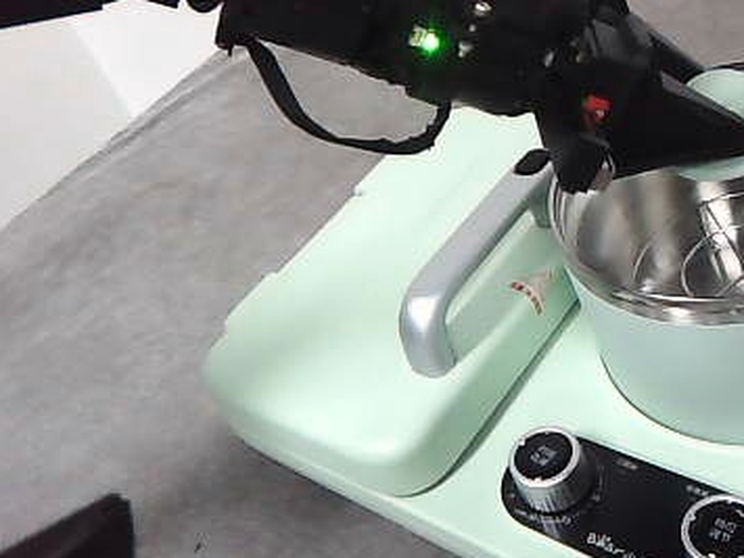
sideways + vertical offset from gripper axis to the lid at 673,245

Shift 0.087 meters to the right and 0.059 meters down.

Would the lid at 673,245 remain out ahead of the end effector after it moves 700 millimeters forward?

no

